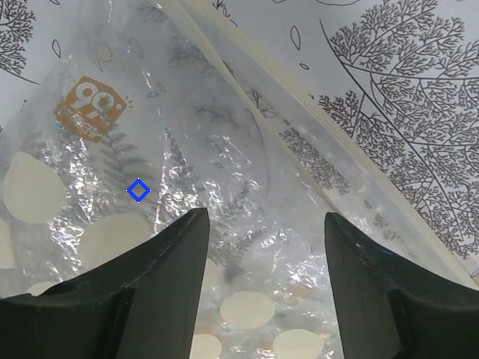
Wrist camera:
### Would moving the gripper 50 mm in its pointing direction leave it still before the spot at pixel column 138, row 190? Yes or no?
No

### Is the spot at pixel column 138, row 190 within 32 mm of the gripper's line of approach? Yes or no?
No

